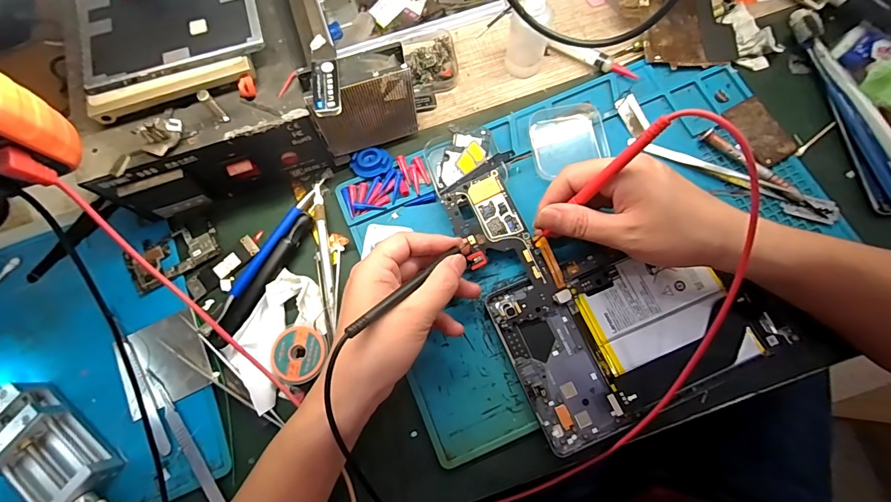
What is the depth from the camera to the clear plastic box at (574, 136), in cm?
36.9
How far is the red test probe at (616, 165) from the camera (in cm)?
28.6
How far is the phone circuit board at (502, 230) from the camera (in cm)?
33.8
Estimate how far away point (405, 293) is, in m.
0.290
